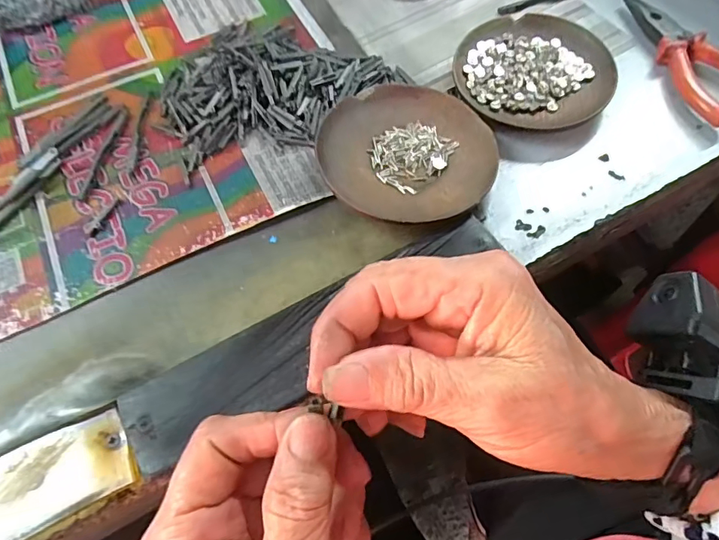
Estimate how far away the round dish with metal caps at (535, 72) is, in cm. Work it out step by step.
Opposite edges: (452, 71), (617, 71)
Real size ≈ 12.2 cm
Size in pixels = 617 - 452 = 165 px
Focal length ≈ 480 px
Distance from the camera = focal length * real size / size in pixels = 480 * 12.2 / 165 = 35.5 cm
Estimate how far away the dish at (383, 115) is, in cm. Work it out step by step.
Opposite edges: (315, 153), (498, 153)
Real size ≈ 12.1 cm
Size in pixels = 498 - 315 = 183 px
Distance from the camera = focal length * real size / size in pixels = 480 * 12.1 / 183 = 31.7 cm
